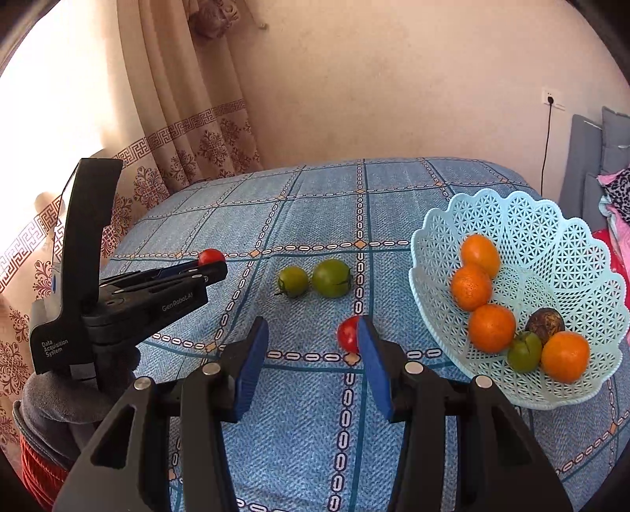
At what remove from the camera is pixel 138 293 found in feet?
0.358

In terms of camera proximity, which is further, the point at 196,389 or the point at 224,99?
the point at 224,99

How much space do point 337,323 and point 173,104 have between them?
0.764 metres

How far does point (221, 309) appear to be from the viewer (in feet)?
0.758

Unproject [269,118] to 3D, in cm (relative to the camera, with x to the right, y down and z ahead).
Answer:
(-20.2, -66.2, 98.8)

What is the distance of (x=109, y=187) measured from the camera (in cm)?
9.1

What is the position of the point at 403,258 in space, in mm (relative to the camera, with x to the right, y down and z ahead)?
(93, -1, 237)

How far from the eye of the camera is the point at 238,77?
0.850m

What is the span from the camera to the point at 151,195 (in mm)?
536

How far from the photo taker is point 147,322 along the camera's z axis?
101 millimetres

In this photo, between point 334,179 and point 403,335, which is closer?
point 403,335

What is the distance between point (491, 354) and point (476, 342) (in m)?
0.022

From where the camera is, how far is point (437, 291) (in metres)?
0.172

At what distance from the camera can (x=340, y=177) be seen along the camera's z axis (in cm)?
41.2

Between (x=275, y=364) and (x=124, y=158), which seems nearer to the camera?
(x=275, y=364)

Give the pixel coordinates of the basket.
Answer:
[551,244]

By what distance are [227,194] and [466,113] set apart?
104.6cm

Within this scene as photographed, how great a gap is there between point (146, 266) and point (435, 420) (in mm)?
395
